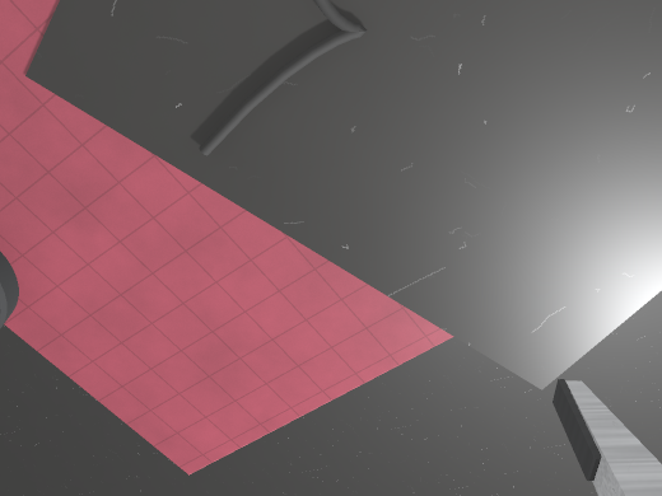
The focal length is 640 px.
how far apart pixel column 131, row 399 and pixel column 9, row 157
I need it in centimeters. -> They're about 20.5 centimeters apart.
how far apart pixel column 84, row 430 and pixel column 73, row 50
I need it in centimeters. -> They're about 135.1 centimeters apart.
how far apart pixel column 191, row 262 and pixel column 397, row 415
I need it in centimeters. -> They're about 113.5 centimeters apart.
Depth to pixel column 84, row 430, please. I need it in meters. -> Pixel column 84, row 430 sits about 1.511 meters away.
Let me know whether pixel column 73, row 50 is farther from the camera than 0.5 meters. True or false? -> False
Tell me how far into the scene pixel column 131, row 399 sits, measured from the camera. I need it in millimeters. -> Close to 492 millimeters.
